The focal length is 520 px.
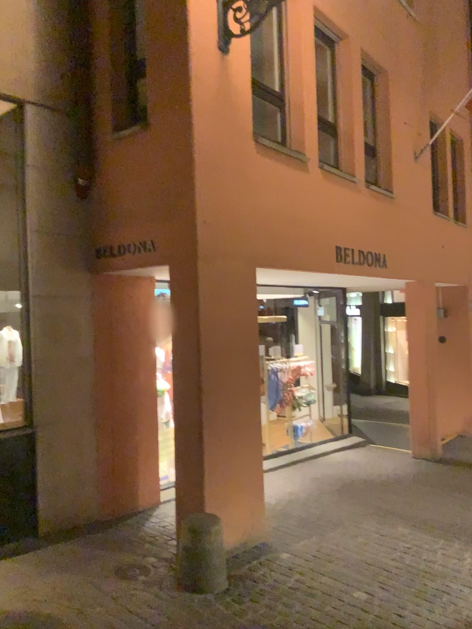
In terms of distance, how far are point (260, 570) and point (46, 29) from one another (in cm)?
435

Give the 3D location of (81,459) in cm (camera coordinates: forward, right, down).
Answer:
(436, -128, 126)

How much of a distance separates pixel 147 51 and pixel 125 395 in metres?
2.82

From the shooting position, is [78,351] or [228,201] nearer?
[228,201]

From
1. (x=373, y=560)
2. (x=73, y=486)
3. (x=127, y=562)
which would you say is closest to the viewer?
(x=127, y=562)

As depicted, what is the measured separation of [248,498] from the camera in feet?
13.5

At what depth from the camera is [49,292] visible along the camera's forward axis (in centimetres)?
418

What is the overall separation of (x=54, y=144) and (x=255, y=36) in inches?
76.6

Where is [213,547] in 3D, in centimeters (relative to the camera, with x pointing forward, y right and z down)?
(328, -13, 151)

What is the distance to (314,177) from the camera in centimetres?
499

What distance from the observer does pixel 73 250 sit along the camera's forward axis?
4316 mm

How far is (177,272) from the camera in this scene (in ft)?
12.3

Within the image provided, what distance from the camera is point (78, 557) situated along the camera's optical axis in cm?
362

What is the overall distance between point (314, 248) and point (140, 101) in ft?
6.49

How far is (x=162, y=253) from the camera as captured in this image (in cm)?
377

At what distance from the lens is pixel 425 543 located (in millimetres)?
4117

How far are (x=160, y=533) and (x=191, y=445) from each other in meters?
0.93

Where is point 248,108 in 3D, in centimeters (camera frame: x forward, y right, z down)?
(434, 11, -165)

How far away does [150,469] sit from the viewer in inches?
187

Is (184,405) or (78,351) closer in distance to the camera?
(184,405)

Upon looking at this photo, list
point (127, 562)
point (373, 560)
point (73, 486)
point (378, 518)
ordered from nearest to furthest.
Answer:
point (127, 562) → point (373, 560) → point (73, 486) → point (378, 518)

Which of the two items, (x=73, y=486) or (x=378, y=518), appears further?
(x=378, y=518)

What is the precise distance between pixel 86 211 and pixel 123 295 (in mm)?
822
